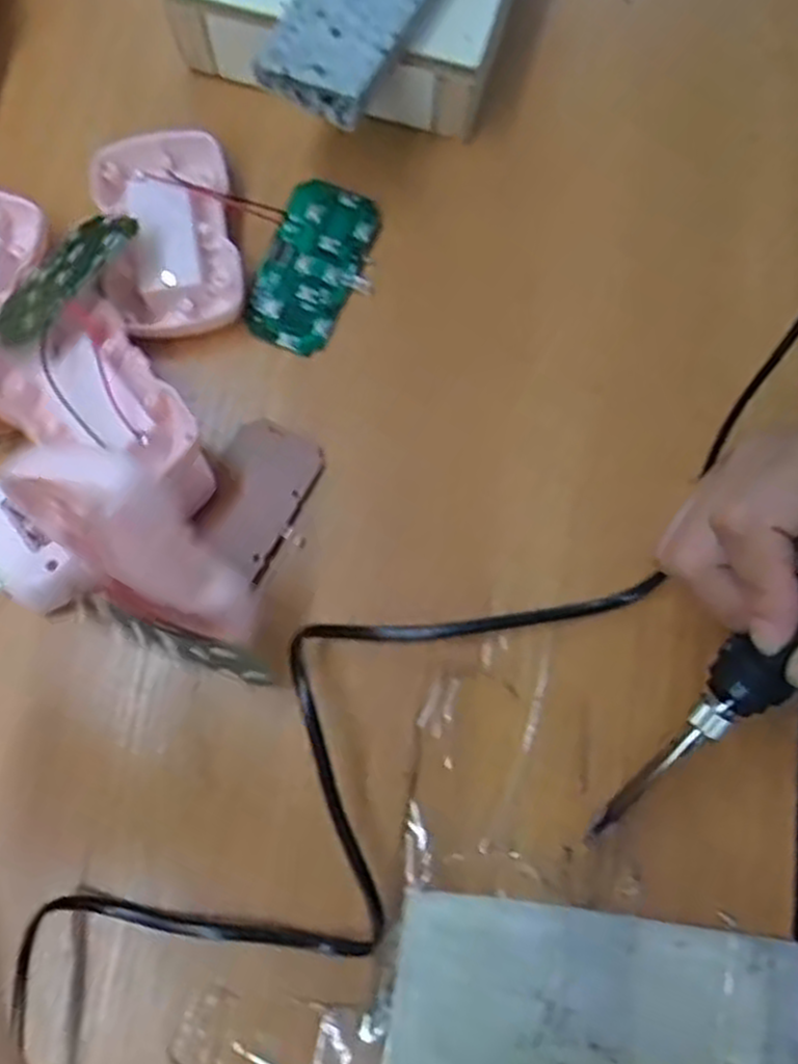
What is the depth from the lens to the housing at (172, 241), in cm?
34.5
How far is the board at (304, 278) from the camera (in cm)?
35.1
